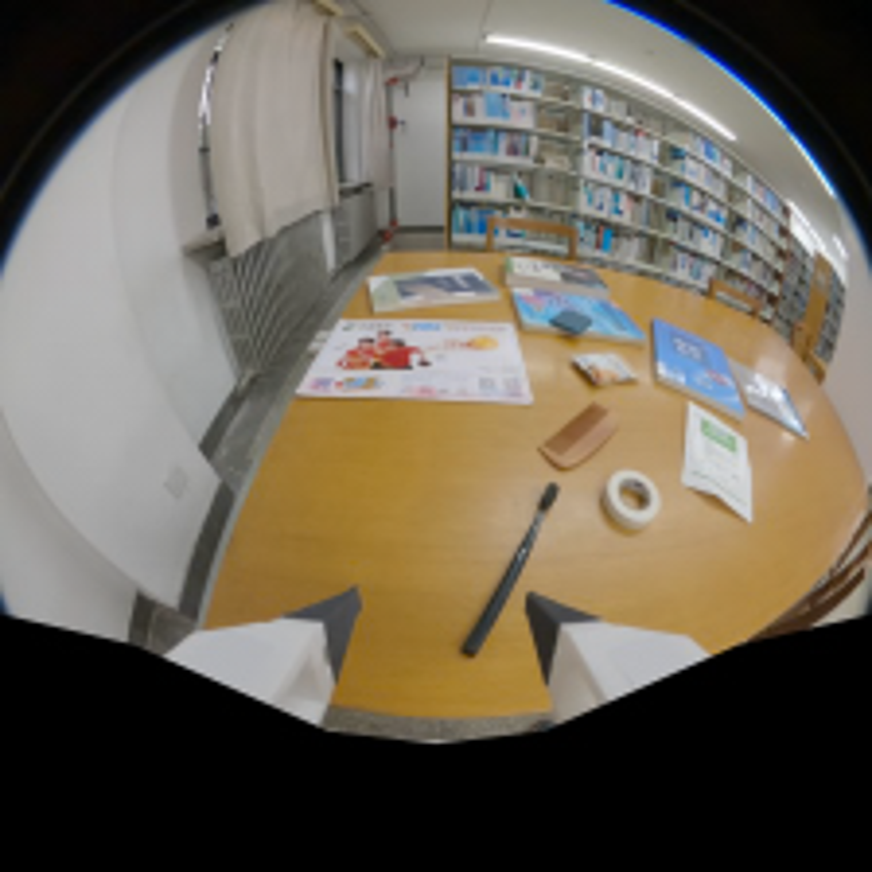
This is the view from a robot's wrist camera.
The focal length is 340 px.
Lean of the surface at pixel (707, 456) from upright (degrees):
87
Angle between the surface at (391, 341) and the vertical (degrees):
89
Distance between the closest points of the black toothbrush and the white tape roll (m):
0.050
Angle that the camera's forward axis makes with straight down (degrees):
44
